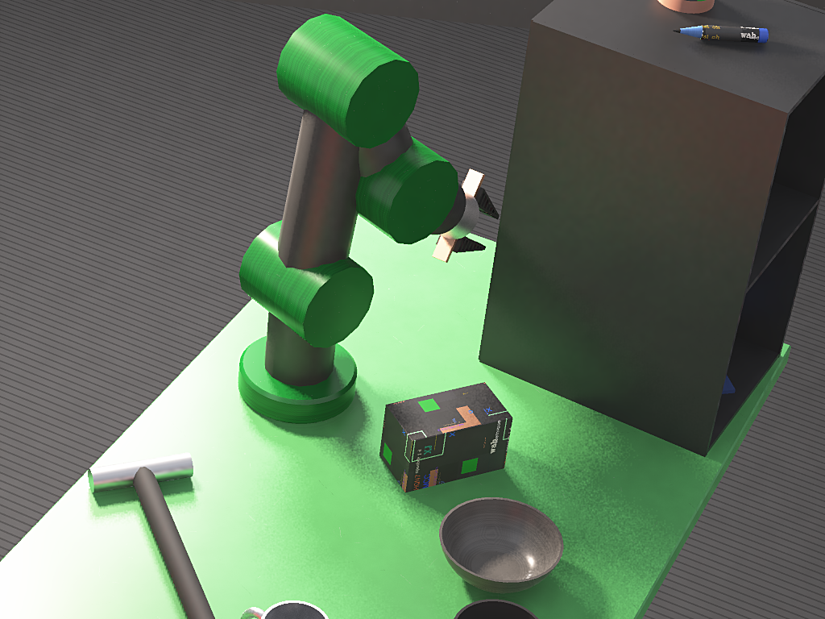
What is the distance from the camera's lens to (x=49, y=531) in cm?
231.0

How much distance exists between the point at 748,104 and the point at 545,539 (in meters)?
0.50

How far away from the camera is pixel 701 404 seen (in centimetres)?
249.0

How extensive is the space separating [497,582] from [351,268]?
15.27 inches

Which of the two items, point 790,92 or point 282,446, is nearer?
point 790,92

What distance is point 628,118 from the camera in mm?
2353

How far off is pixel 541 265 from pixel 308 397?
30.3 cm

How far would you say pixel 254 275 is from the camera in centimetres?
244.1

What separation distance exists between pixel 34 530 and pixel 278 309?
14.14 inches

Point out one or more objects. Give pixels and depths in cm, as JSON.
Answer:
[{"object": "bowl", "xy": [500, 544], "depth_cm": 236.0}, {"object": "box", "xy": [445, 437], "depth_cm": 239.5}]

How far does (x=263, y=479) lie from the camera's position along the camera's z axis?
94.99 inches

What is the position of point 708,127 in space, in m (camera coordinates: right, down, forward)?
(0.310, -0.190, 2.309)

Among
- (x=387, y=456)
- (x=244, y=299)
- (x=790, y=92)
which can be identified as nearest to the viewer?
(x=790, y=92)

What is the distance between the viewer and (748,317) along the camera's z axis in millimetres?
2687

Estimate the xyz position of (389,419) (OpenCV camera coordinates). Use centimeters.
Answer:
(-2.5, 12.1, 242.0)

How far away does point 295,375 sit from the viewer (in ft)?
8.15

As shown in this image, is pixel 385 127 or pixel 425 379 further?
pixel 425 379

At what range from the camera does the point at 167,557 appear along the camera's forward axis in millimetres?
2269
